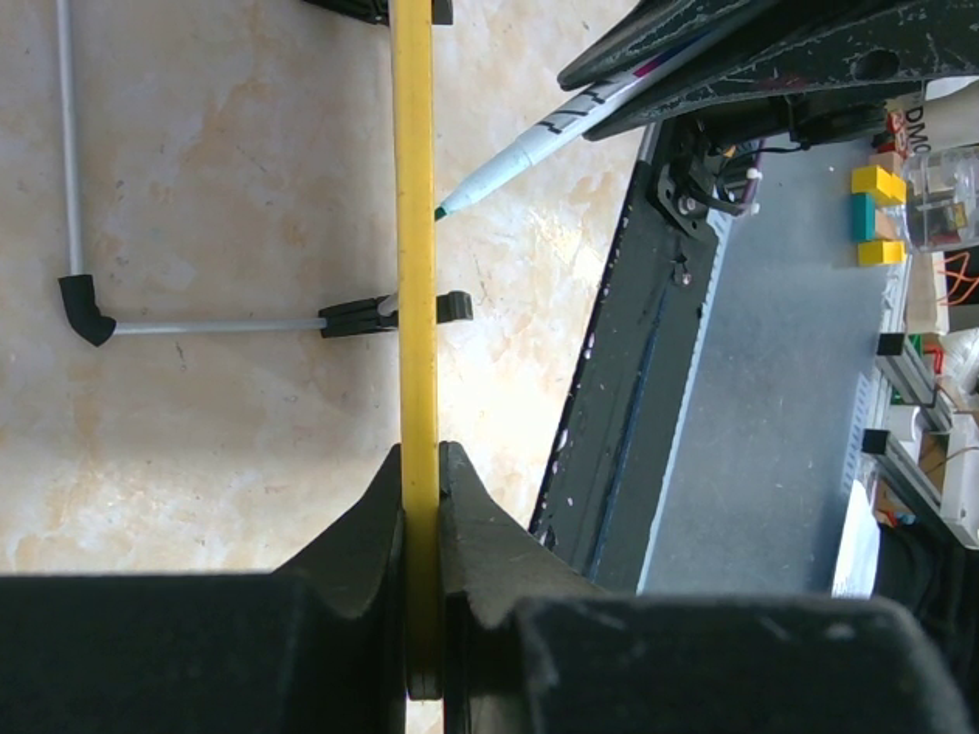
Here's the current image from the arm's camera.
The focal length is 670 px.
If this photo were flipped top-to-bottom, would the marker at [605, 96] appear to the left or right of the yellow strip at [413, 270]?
right
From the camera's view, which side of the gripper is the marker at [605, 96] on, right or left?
right
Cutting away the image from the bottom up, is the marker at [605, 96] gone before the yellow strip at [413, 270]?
no
